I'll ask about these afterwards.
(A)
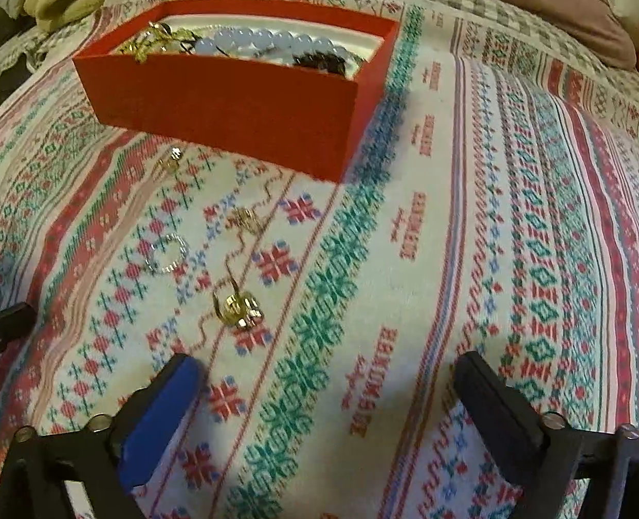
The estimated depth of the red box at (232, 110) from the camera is 13cm.
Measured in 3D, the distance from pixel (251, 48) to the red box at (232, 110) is 5cm.
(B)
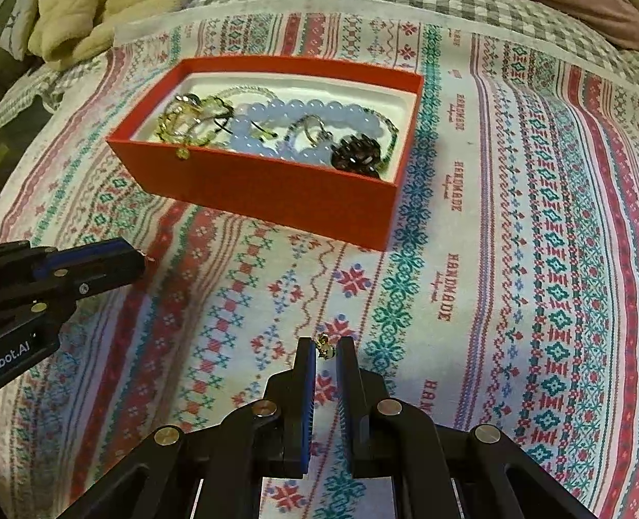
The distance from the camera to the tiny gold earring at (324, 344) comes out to 15cm.
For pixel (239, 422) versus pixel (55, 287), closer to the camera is pixel (239, 422).
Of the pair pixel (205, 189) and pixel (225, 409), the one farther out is pixel (205, 189).
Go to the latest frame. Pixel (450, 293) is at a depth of 15cm.
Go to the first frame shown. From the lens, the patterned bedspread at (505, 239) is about 13cm away.
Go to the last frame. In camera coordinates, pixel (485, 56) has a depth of 24cm.
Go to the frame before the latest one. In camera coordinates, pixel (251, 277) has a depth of 12cm.
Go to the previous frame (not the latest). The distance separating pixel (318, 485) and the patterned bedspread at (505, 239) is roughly 13cm.
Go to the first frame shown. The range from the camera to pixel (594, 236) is 14cm.
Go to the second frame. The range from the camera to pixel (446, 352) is 14cm.
